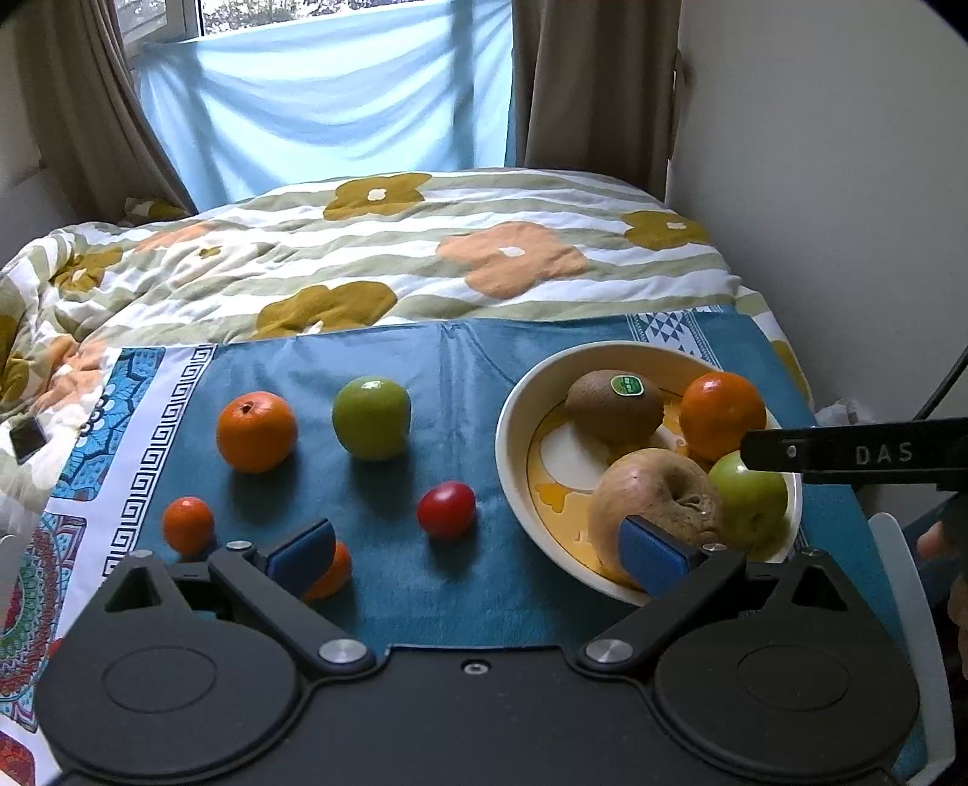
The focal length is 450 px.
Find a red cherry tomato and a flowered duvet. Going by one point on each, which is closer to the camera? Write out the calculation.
Red cherry tomato: pixel (446, 509), depth ≈ 24.2 cm
Flowered duvet: pixel (424, 260), depth ≈ 80.8 cm
Comparison: 24.2 < 80.8
Closer to the camera: red cherry tomato
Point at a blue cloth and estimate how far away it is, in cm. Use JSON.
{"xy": [460, 375], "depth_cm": 34.2}
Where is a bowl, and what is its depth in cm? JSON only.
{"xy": [515, 424], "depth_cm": 27.5}
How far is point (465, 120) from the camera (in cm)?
128.6
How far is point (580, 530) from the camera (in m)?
0.249
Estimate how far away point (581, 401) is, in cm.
28.3
